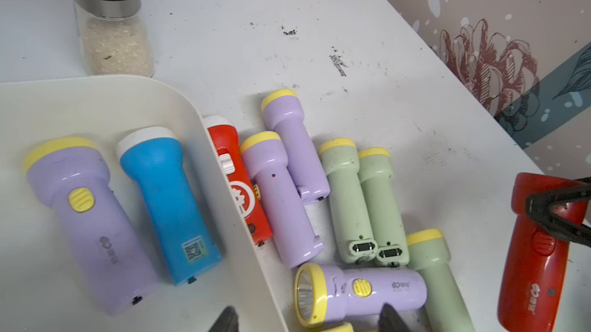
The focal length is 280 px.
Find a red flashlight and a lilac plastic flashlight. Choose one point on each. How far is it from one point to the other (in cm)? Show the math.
Red flashlight: at (222, 130), depth ≈ 25.6 cm
Lilac plastic flashlight: at (282, 110), depth ≈ 30.3 cm
Offset in the image plane ≈ 5.7 cm
Depth offset = 30.3 − 25.6 = 4.7 cm
Straight-line distance = √(offset in the image plane² + depth offset²) = √(5.7² + 4.7²) = 7.4 cm
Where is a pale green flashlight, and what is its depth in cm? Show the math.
Pixel: (356, 242)
Edges: (334, 138), (360, 262)
Apparent size = √((360 − 334)² + (262 − 138)²) = 127 px
True size ≈ 12.0 cm
Depth = focal length × true size ÷ apparent size = 280 × 12.0 ÷ 127 = 26.5 cm
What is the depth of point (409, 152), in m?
0.408
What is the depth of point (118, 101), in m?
0.218
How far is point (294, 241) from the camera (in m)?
0.240
